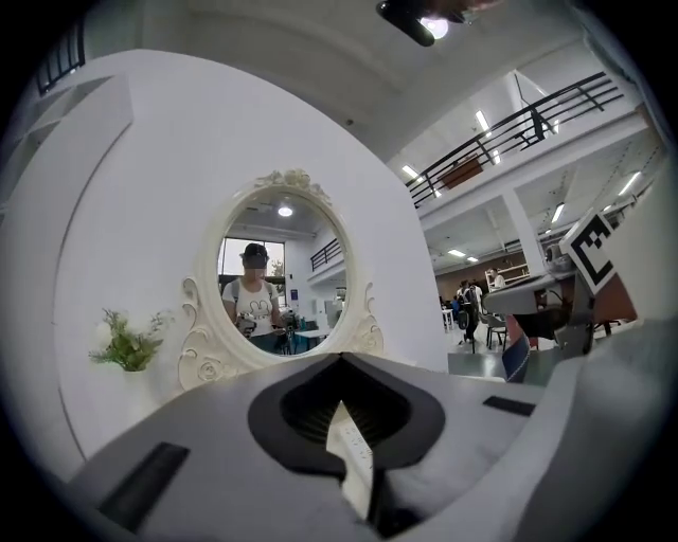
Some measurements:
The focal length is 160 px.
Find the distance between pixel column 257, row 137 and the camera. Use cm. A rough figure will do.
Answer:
Maybe 54 cm.
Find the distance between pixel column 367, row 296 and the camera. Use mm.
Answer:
I'd estimate 616 mm.
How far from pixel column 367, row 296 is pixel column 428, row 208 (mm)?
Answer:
Somewhere around 3165 mm.
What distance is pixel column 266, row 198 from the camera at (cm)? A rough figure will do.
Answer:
52 cm, roughly.
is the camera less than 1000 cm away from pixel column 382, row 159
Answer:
yep
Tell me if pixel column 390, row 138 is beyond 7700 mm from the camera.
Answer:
nope
